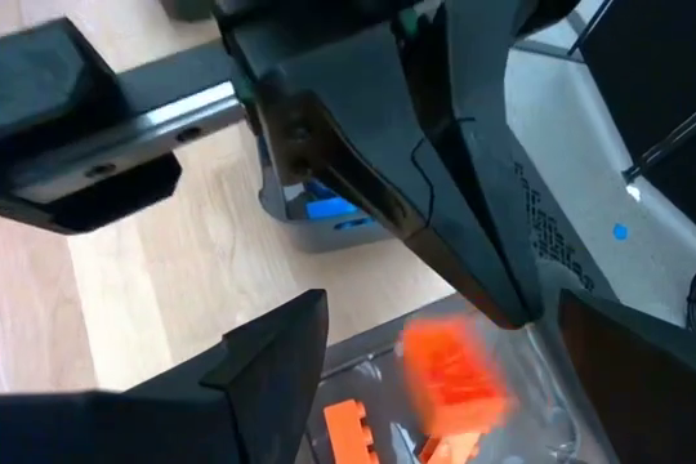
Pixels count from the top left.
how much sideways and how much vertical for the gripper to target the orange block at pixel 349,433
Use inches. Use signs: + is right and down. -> (-1.8, 5.7)
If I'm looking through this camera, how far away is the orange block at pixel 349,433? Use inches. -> 9.8
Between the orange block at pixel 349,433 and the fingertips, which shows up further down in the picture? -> the orange block at pixel 349,433
